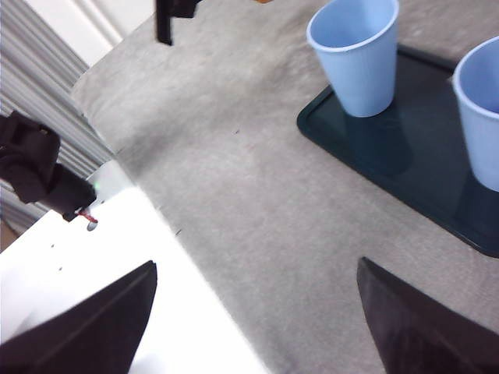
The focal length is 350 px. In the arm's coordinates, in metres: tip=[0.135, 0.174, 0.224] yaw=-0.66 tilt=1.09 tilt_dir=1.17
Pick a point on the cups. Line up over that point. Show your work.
Cups: pixel (355, 51)
Spot straight below the gripper: below the image
Offset right in the image ≈ 0.053 m
Offset up in the image ≈ 0.232 m
Image right, in the arm's axes = (cos(yaw), sin(yaw)) = (cos(-0.66), sin(-0.66)) = (0.790, -0.613)
Image up, in the arm's axes = (-sin(yaw), cos(yaw)) = (0.613, 0.790)
Move = offset right × image right + offset up × image up = 0.053 × (0.790, -0.613) + 0.232 × (0.613, 0.790) = (0.184, 0.151) m
New position = tip + move = (0.135, 0.174) + (0.184, 0.151) = (0.319, 0.325) m
Distance to move = √(0.184² + 0.151²) = 0.238 m
Lined up already (within 0.02 m)? 0.238 ≥ 0.02, so no
